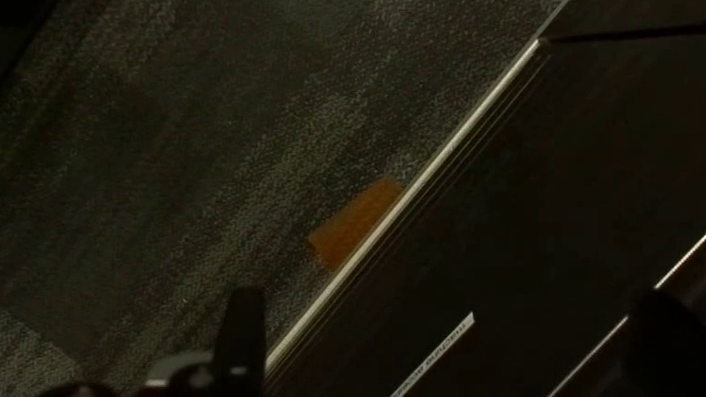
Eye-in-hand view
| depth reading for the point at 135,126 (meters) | 0.821 |
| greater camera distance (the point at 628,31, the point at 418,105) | point at 418,105 |
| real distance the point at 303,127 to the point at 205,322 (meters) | 0.290 |
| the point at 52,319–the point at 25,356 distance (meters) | 0.069 |
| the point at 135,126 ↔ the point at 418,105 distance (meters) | 0.347 |
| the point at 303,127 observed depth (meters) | 0.826 |
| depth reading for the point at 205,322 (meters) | 0.879 |
